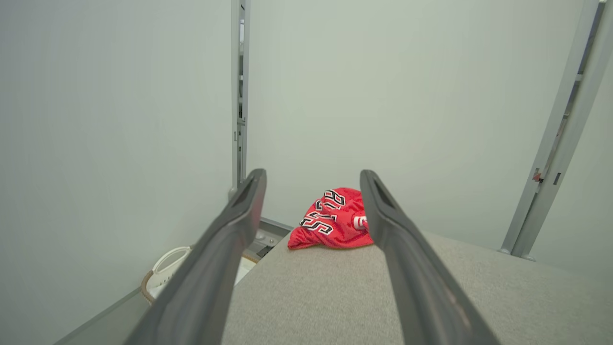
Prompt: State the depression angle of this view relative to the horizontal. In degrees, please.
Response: 18

